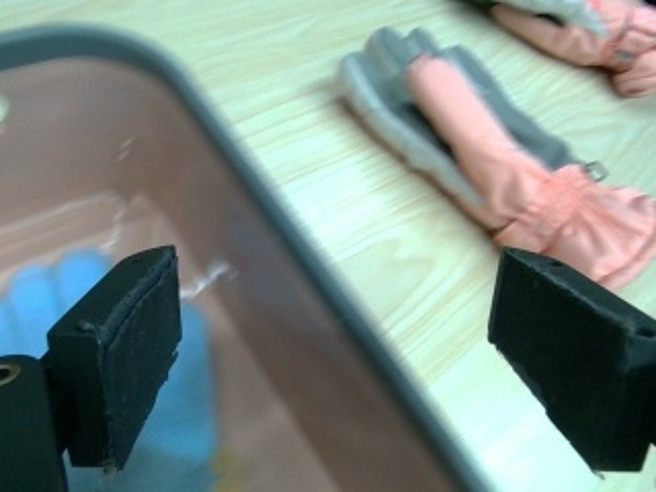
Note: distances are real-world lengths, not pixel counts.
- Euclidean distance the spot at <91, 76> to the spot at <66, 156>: 1.6 inches
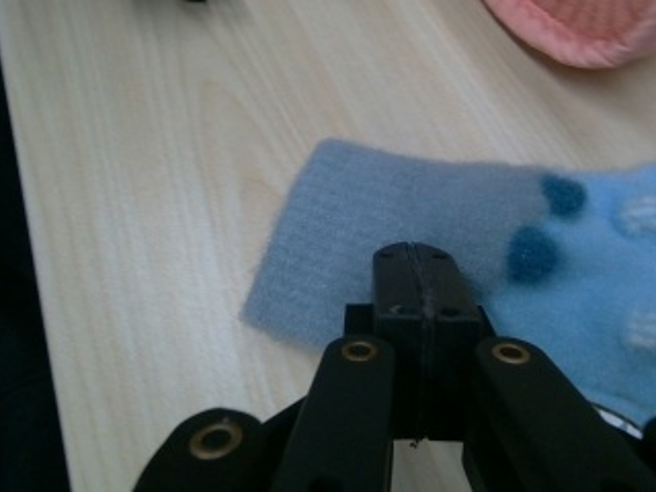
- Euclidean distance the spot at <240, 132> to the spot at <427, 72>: 2.5 inches
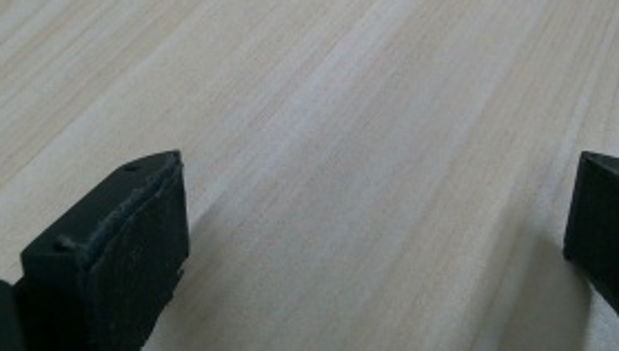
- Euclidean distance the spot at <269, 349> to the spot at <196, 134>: 2.1 inches
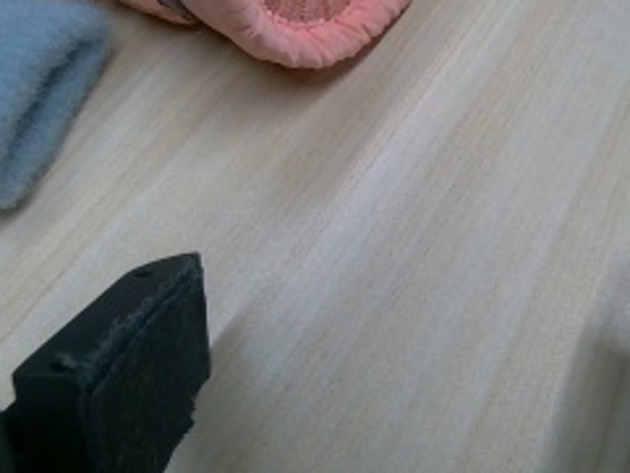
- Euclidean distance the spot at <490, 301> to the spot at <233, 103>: 2.9 inches
